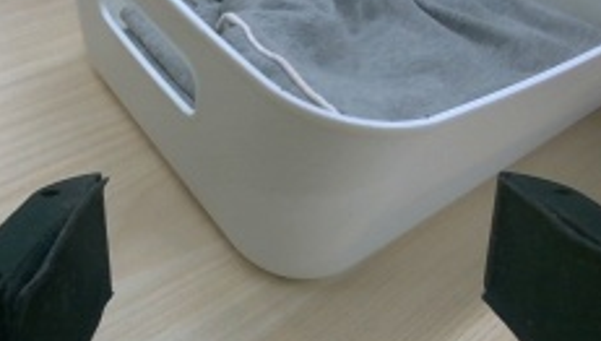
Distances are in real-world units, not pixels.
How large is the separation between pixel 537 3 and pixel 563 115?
10.9cm

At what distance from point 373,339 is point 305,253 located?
0.140 ft

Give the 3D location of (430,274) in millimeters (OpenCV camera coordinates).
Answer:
(51, 42, 231)

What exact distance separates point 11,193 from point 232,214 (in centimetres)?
9.2

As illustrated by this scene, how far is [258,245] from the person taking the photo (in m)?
0.201

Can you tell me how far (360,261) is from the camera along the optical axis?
22.9 centimetres

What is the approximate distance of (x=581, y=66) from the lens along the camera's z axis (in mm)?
183

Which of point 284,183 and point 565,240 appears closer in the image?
point 565,240

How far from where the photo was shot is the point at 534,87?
0.556 feet

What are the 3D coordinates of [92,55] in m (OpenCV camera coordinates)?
(-0.098, -0.054, 0.257)

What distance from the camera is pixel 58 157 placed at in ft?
0.762

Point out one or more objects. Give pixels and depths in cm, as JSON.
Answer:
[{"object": "shorts", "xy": [381, 22], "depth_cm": 30.9}, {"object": "bin", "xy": [326, 188], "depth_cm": 16.3}]

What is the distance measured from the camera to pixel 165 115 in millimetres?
210

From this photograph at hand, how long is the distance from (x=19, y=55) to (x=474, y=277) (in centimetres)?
23.4

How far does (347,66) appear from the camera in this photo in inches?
10.55

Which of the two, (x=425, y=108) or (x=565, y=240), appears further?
(x=425, y=108)

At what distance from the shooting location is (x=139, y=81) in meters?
0.216

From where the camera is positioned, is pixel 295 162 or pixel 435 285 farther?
pixel 435 285
